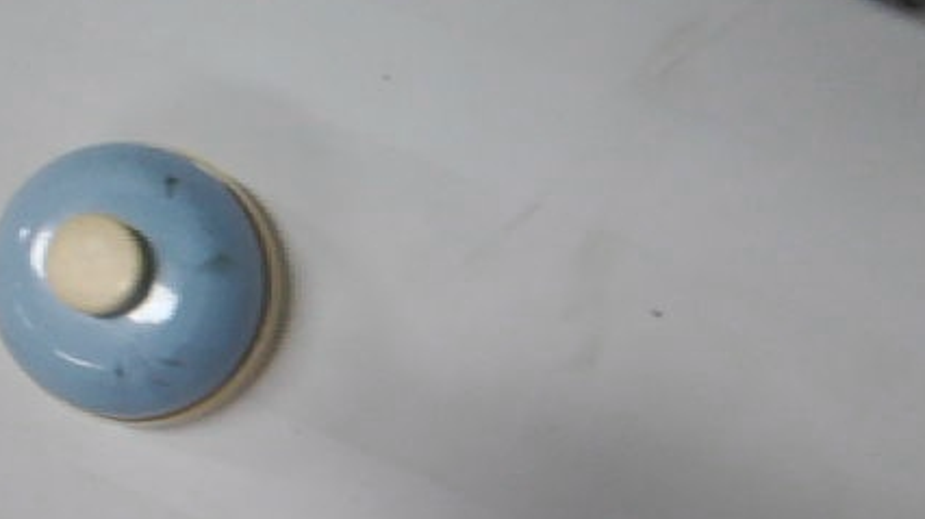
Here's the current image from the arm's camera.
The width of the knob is 2.1 centimeters.
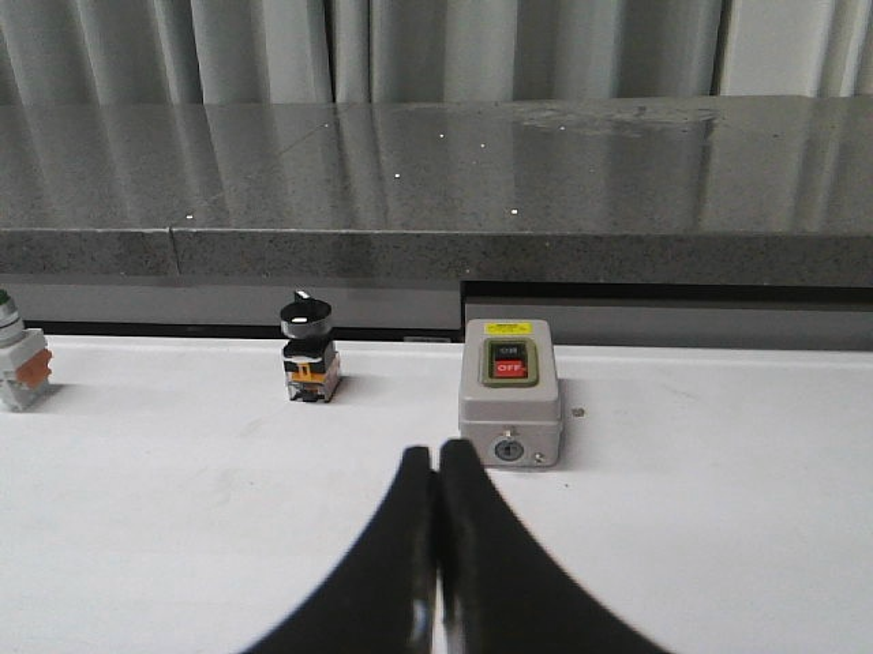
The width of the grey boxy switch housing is 5.8 centimeters.
